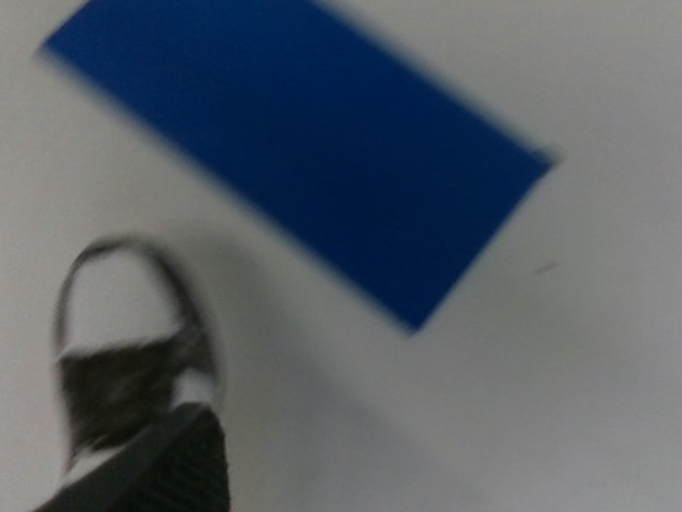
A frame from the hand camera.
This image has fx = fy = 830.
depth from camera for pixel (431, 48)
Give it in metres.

about 0.35 m

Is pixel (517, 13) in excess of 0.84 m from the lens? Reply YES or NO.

NO

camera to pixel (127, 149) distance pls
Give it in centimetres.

about 34 cm

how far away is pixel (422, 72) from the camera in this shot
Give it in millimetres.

about 348 mm

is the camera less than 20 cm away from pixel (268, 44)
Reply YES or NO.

NO

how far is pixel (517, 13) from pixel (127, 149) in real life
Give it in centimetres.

about 17 cm

